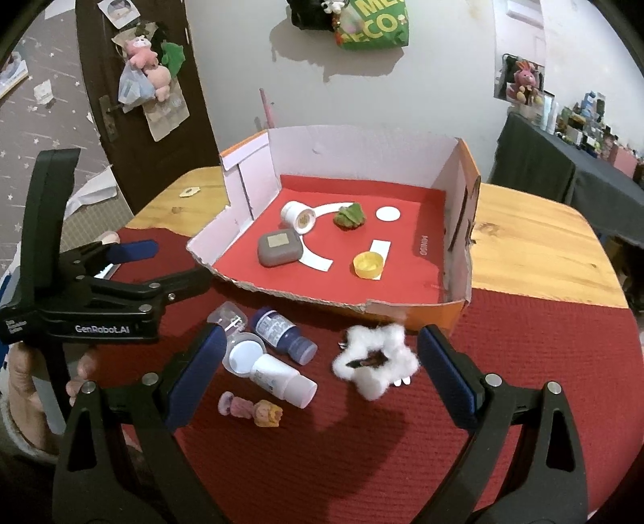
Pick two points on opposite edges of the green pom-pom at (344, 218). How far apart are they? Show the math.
Real span ≈ 3.8 cm
Endpoints: (334, 222), (363, 212)
Span in the image = √((363 − 334)² + (222 − 212)²) = 31 px
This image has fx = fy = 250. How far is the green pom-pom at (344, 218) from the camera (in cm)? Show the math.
Depth = focal length × real span ÷ span in the image = 250 × 3.8 ÷ 31 = 30.6 cm
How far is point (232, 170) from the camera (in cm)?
29.1
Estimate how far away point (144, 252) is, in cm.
20.2
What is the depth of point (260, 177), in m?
0.348
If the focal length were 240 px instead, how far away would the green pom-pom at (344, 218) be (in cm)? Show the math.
Depth = focal length × real span ÷ span in the image = 240 × 3.8 ÷ 31 = 29.4 cm
